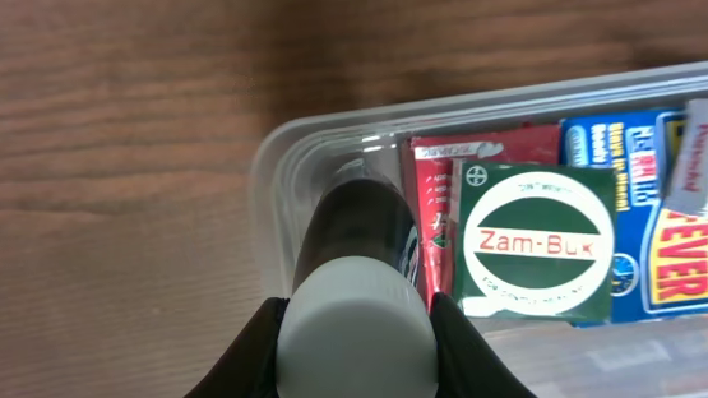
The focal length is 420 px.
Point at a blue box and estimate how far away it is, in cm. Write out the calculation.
Pixel: (671, 246)
Endpoints: (622, 114), (684, 314)
Span in pixels = √((684 − 622)² + (314 − 114)²) = 209 px
Real span ≈ 10.3 cm
Depth = focal length × real span / span in pixels = 420 × 10.3 / 209 = 20.7 cm
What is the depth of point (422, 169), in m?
0.188
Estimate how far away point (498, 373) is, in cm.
6.1
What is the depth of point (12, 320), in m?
0.221
